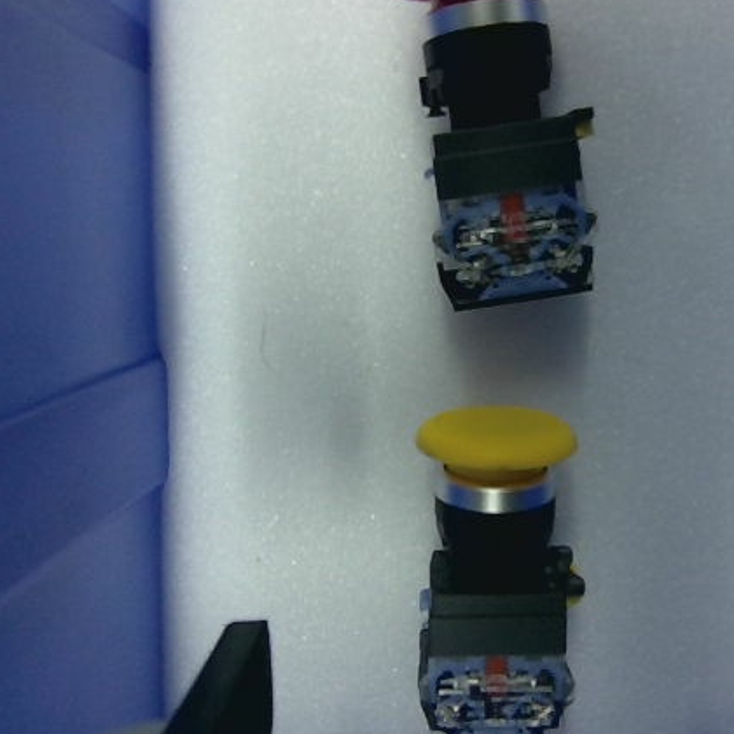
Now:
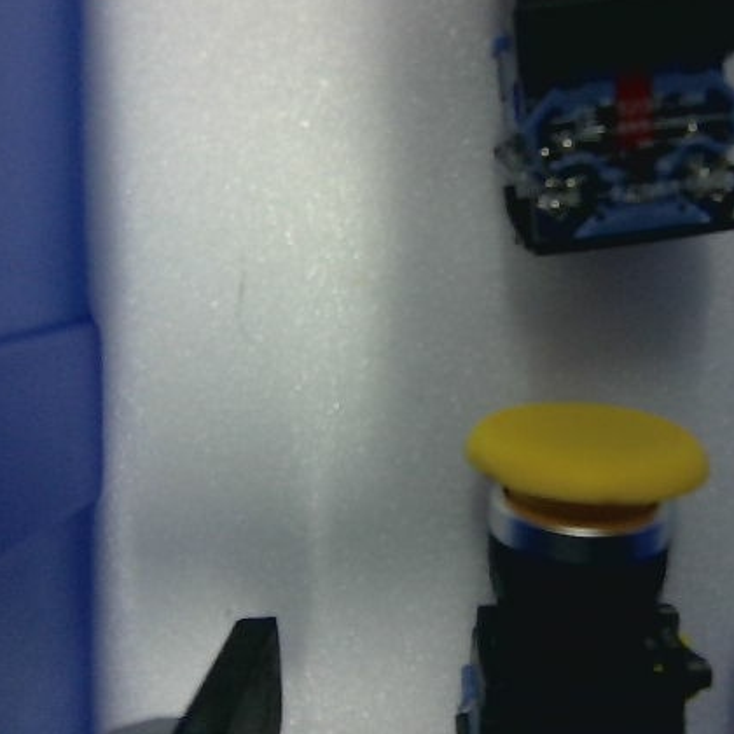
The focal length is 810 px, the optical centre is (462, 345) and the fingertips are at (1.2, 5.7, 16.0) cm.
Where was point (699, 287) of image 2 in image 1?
[581, 325]
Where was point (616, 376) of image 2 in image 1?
[525, 387]
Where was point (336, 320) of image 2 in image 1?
[329, 352]
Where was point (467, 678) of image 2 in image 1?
[424, 598]
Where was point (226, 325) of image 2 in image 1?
[253, 358]
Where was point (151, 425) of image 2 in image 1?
[202, 428]
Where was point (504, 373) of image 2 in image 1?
[447, 386]
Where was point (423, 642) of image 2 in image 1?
[397, 578]
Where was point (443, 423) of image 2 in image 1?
[405, 422]
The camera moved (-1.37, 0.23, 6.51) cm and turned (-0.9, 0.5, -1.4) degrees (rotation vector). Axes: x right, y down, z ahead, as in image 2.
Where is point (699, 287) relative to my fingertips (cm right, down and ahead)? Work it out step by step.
Same point in image 1: (581, 325)
Lens distortion: small
With the camera's turn undone = (581, 325) rotated by (0.9, -0.5, 1.4) degrees = (574, 315)
Parallax in x = 574 - 699 = -125 px
Pixels from centre = 574 - 462 = 112 px
Depth = (focal length × move right - pixels from centre × move ahead) / parallax = (810 × (-1.37) - 112 × 6.51) / (-125) = (-1109.7 - 729.12) / (-125) = -1838.82 / (-125) = 14.7 cm
Right of the camera = (x - centre x) × depth / focal length = (699 - 462) × 14.7 / 810 = 4.3 cm
Down from the camera = (y - centre y) × depth / focal length = (287 - 345) × 14.7 / 810 = -1.1 cm
Offset = (right, down, depth) - fingertips = (4.3, -1.1, 14.7) - (1.2, 5.7, 16.0) = (3.1, -6.8, -1.3) cm
Between the fingers? no
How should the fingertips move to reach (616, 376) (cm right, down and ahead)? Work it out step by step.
Same point in image 1: (525, 387)
Lens distortion: small
With the camera's turn undone = (525, 387) rotated by (0.9, -0.5, 1.4) degrees = (517, 376)
Parallax in x = 517 - 616 = -99 px
Pixels from centre = 517 - 462 = 55 px
Depth = (focal length × move right - pixels from centre × move ahead) / parallax = (810 × (-1.37) - 55 × 6.51) / (-99) = (-1109.7 - 358.05) / (-99) = -1467.75 / (-99) = 14.8 cm
Right of the camera = (x - centre x) × depth / focal length = (616 - 462) × 14.8 / 810 = 2.8 cm
Down from the camera = (y - centre y) × depth / focal length = (376 - 345) × 14.8 / 810 = 0.6 cm
Offset = (right, down, depth) - fingertips = (2.8, 0.6, 14.8) - (1.2, 5.7, 16.0) = (1.6, -5.1, -1.2) cm
Between the fingers? no
